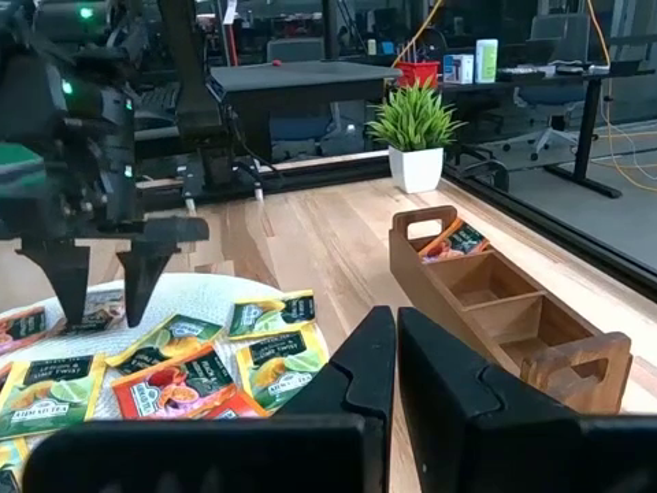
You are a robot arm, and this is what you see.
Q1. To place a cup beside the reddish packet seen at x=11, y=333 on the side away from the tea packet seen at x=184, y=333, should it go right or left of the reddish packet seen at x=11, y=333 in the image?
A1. left

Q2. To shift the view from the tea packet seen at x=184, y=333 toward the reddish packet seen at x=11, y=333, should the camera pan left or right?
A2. left

